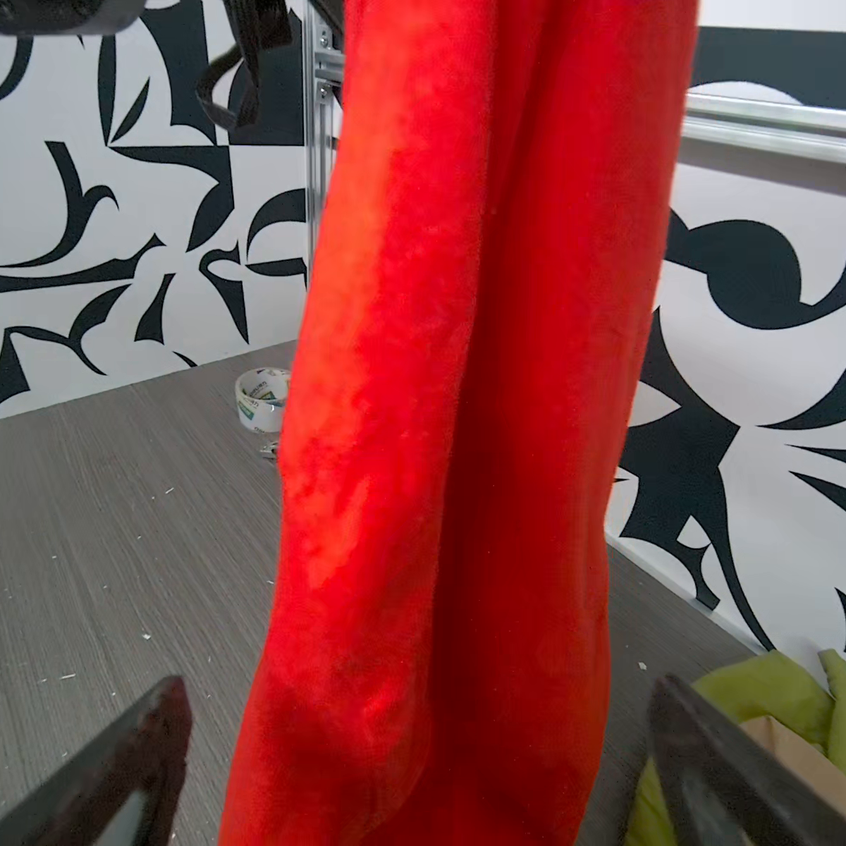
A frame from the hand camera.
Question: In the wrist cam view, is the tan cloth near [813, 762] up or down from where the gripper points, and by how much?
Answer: 21.9 cm down.

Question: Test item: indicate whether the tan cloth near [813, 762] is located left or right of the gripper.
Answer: Right.

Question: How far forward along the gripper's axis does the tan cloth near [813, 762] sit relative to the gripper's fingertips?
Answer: 11.1 cm.

